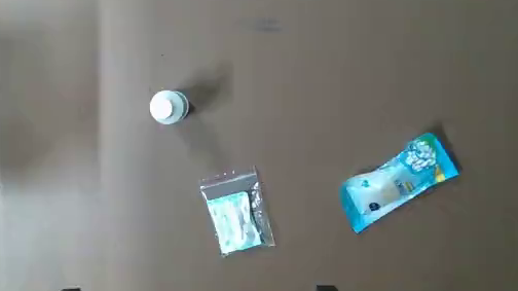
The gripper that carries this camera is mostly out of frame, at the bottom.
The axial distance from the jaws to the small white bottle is 0.36m.
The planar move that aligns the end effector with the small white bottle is 0.06m left and 0.07m up.
